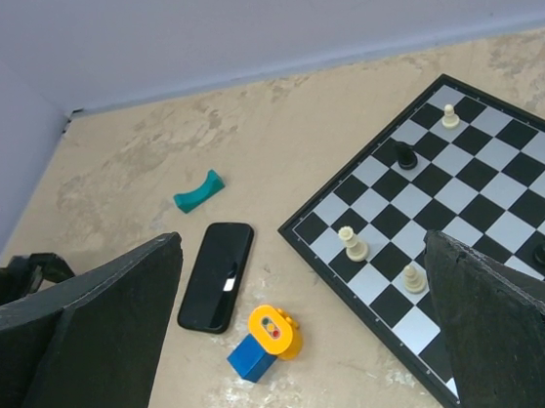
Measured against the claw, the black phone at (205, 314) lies left.
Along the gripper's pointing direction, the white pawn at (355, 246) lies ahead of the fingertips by 19.8 cm.
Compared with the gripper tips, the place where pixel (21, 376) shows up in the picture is lower.
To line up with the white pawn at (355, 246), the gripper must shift right.
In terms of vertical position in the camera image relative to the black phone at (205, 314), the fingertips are further up.
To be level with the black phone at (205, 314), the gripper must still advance 17.2 cm.
